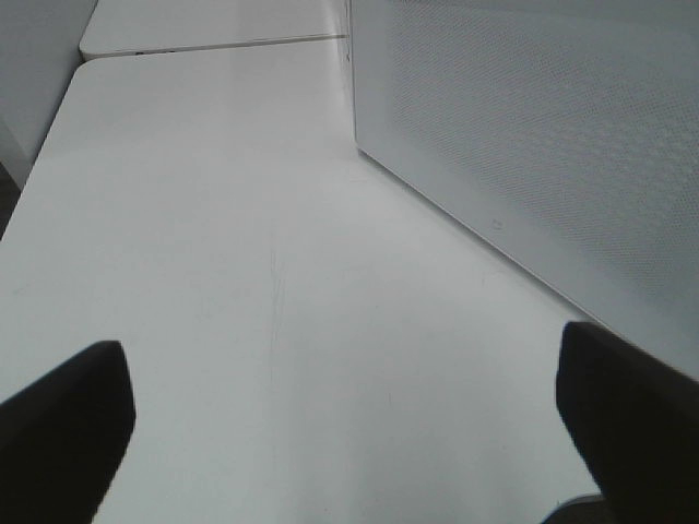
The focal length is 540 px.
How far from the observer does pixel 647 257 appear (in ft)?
1.09

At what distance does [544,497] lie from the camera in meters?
0.34

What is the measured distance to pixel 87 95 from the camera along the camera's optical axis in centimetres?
64.9

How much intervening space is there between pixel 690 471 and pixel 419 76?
37.1cm

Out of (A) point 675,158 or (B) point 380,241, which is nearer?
(A) point 675,158

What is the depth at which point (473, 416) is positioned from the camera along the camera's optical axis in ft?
1.22

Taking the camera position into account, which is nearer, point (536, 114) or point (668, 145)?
point (668, 145)

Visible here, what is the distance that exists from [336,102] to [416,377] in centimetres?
34.1

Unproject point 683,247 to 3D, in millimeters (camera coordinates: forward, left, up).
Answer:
(311, -191, -5)

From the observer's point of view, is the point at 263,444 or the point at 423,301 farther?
the point at 423,301

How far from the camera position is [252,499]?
0.34 m

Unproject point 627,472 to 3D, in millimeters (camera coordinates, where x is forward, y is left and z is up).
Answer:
(98, -50, -42)

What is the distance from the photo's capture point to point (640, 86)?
0.28 meters

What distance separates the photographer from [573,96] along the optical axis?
1.040ft

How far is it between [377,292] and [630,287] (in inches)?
7.18

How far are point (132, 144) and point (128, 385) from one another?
514 mm

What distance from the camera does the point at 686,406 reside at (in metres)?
0.08
